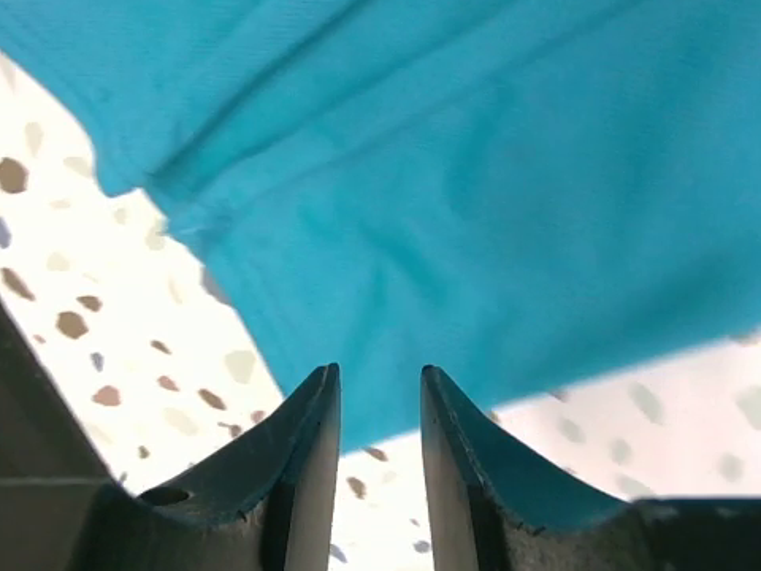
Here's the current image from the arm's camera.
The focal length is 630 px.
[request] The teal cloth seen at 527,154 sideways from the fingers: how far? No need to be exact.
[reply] 4 centimeters right
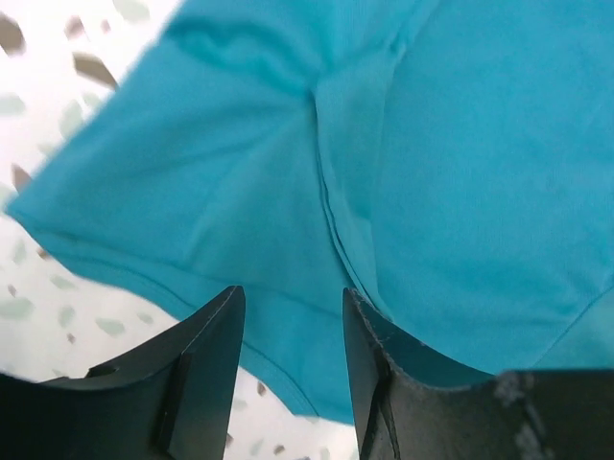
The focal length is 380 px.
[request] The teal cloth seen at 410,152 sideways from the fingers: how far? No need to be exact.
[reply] 7 centimeters right
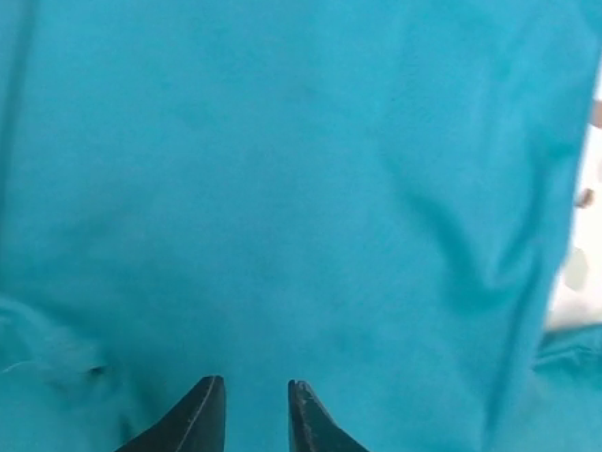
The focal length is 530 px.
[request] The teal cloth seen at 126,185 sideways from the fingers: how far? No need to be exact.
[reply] 4 centimeters left
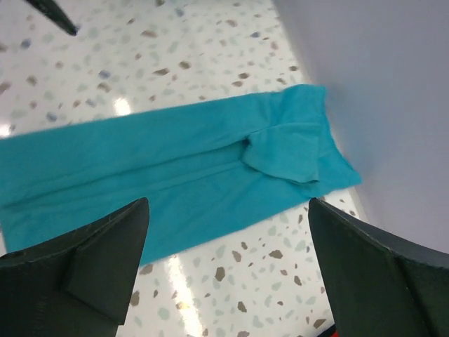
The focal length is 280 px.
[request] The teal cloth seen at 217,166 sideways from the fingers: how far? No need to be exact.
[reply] 2 centimeters left
